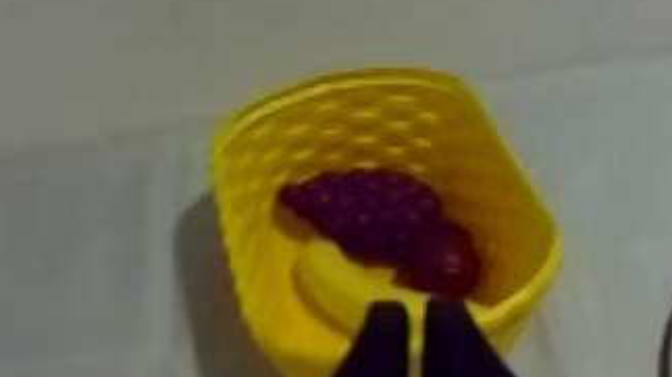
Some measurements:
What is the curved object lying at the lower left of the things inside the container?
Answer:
It looks like a yellow banana.
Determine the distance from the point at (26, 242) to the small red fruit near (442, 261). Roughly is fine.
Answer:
Around 36 centimetres, point to point.
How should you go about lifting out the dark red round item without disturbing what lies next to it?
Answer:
Come down from above, close your fingers gently around its sides, and lift it straight up.
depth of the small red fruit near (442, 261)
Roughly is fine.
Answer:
54 centimetres from the camera.
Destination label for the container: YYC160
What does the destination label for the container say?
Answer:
The destination label says YYC160.
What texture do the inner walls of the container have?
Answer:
They have a woven-looking pattern of raised bumps.
